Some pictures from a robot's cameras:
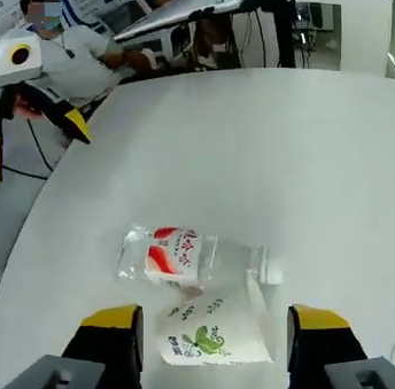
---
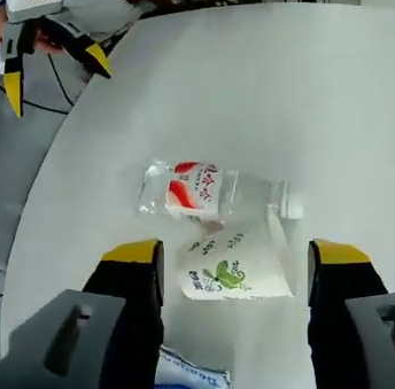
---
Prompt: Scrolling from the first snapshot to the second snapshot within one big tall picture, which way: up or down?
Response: Down

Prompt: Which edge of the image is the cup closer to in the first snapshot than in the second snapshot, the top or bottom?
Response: Bottom

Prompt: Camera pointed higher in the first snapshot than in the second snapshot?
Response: Yes

